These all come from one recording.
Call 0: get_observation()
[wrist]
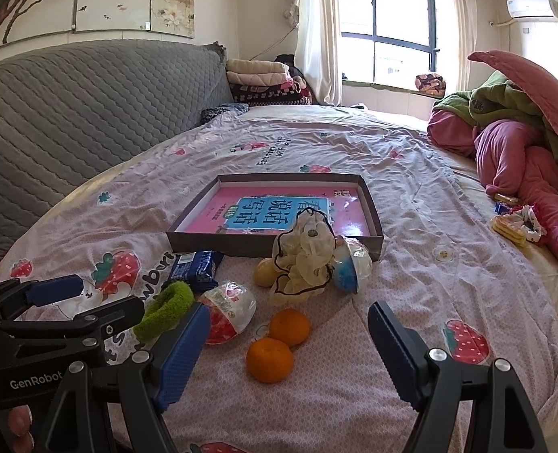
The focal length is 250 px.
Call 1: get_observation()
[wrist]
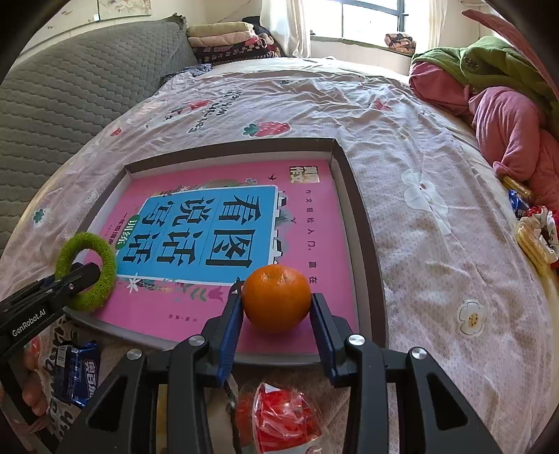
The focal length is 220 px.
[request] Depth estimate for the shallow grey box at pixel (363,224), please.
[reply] approximately 5.8 inches
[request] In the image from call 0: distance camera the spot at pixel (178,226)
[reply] approximately 14.6 inches
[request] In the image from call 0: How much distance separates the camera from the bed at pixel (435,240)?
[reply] approximately 13.1 inches
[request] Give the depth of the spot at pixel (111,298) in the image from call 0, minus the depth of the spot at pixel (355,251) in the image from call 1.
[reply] 4.4 inches
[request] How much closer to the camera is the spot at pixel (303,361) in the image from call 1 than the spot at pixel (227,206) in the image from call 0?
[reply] 13.5 inches
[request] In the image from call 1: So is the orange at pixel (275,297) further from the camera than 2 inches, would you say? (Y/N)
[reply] Y
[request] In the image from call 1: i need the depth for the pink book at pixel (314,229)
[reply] approximately 7.0 inches
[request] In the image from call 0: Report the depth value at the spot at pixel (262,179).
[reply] approximately 20.3 inches
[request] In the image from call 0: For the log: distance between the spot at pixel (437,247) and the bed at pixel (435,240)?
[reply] approximately 0.7 inches
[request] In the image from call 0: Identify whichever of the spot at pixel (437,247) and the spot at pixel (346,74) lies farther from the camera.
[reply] the spot at pixel (346,74)
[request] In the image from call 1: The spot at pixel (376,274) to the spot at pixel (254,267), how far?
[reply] approximately 3.5 inches
